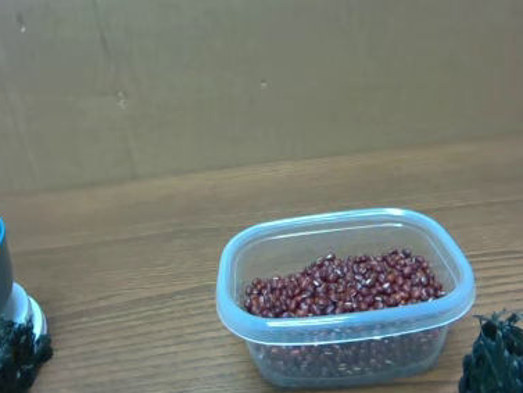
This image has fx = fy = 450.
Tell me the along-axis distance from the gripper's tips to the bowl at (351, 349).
0.128 m

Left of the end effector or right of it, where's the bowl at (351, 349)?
right

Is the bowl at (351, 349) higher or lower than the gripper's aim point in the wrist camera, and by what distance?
down 0.129 m

